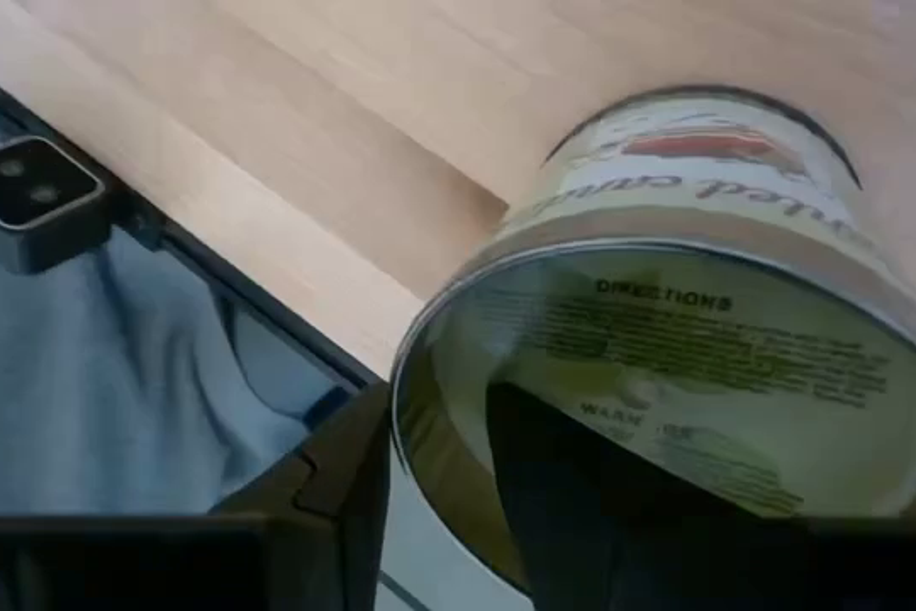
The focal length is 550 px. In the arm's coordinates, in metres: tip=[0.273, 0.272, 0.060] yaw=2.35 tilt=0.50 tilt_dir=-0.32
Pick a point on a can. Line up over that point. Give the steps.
Can: pixel (686, 297)
Going straight down, the gripper lands at: (441, 404)
Gap right in the picture ~ 0.035 m
Gap up in the picture ~ 0.031 m
Picture right, in the arm's axes = (cos(yaw), sin(yaw)) = (cos(2.35), sin(2.35)) = (-0.703, 0.711)
Picture up, in the arm's axes = (-sin(yaw), cos(yaw)) = (-0.711, -0.703)
Move = gap right * picture right + gap up * picture up = 0.035 * (-0.703, 0.711) + 0.031 * (-0.711, -0.703) = (-0.047, 0.003) m
Goal = tip + move = (0.273, 0.272) + (-0.047, 0.003) = (0.226, 0.275) m
Distance to move = sqrt((-0.047)**2 + 0.003**2) = 0.047 m
Lined up already (within 0.02 m)? 0.047 >= 0.02, so no
